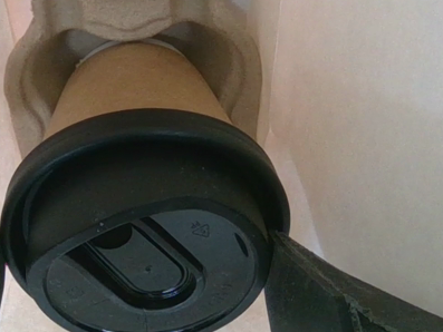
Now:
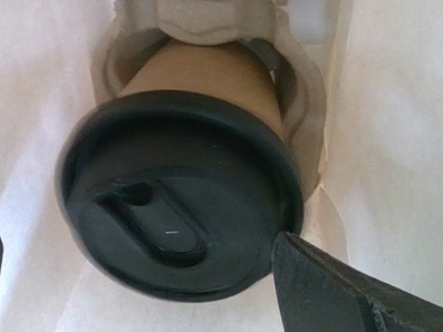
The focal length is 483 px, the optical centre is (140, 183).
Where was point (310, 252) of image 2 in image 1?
on the gripper
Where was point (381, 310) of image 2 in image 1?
on the gripper
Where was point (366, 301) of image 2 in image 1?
on the gripper
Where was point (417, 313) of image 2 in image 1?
on the gripper
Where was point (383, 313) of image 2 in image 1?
on the gripper
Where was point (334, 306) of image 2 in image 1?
on the gripper
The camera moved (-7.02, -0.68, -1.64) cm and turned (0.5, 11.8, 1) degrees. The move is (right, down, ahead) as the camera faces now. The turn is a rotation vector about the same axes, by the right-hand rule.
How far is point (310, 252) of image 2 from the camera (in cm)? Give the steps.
In image 1: it moves with the camera, so can't triangulate
Depth by eye: about 12.4 cm
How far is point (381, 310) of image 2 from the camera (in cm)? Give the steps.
In image 1: it moves with the camera, so can't triangulate
Depth by eye: about 8.6 cm
